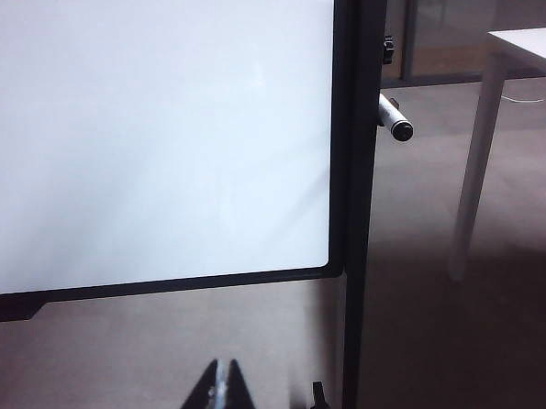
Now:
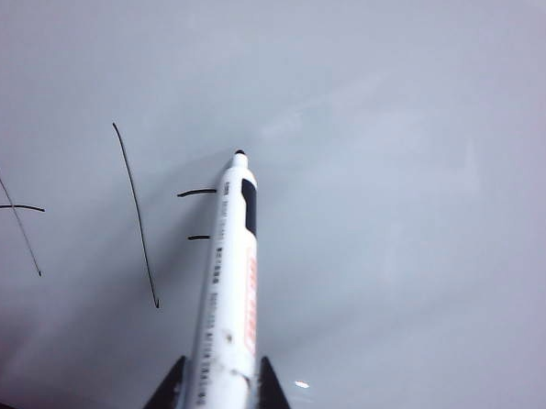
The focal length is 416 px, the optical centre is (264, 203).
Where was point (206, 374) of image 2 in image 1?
moved
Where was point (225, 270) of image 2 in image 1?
out of view
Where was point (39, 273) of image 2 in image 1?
out of view
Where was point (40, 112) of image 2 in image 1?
out of view
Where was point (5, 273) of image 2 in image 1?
out of view
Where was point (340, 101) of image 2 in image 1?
out of view
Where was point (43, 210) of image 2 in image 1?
out of view
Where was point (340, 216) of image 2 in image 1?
out of view
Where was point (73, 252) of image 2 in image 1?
out of view
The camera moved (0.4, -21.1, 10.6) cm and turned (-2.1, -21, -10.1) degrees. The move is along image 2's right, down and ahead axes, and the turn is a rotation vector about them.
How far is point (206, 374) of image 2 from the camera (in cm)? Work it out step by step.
Match in image 1: it moved, so can't triangulate
Depth ≈ 8.8 cm
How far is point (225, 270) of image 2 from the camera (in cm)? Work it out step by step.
Match in image 1: out of view, so can't triangulate
Depth ≈ 11.4 cm
